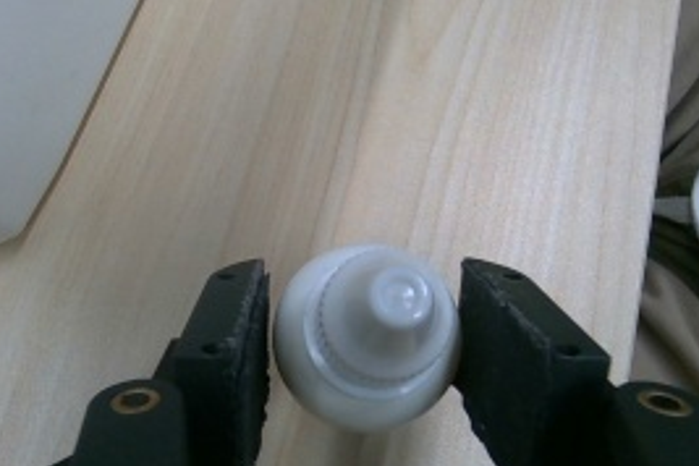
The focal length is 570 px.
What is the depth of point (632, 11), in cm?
16.1
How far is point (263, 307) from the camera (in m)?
0.097
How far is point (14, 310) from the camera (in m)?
0.143
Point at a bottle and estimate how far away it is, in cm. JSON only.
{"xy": [365, 333], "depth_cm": 8.1}
